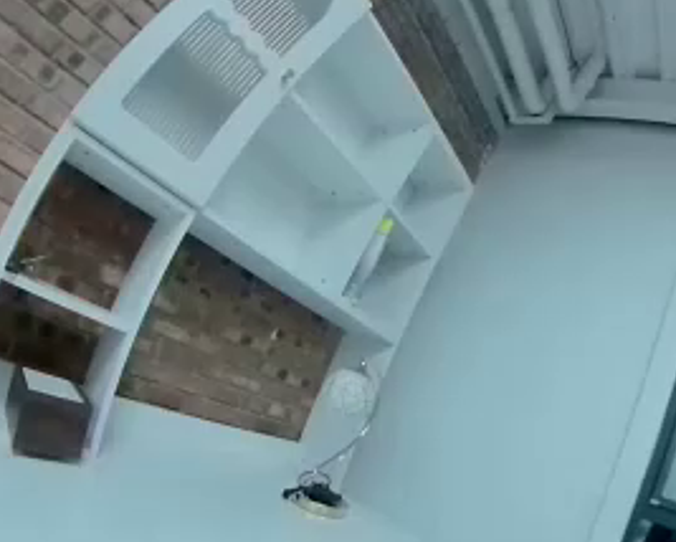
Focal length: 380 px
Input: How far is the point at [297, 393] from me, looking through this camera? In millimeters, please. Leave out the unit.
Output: 1397
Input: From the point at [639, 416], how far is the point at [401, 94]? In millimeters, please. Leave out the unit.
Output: 1245
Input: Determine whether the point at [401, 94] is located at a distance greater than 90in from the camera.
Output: no
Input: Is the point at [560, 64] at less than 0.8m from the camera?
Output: no
